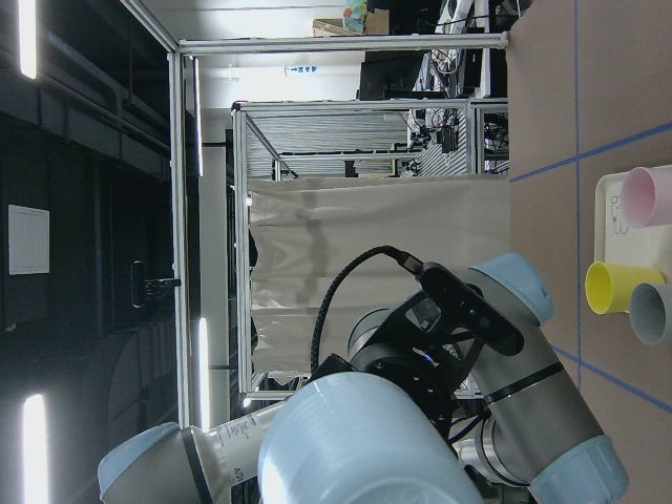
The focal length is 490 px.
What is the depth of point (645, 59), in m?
0.722
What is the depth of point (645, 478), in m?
0.742
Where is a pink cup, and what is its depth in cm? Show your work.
Pixel: (647, 186)
Edge pixels: (646, 168), (646, 225)
Size in the image = 225 - 168 = 57 px
Actual size ≈ 7.0 cm
Distance from the camera = focal length × actual size / size in the image = 490 × 7.0 / 57 = 60.2 cm
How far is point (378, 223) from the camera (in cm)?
192.1
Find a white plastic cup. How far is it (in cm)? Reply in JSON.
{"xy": [351, 441], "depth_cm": 21.1}
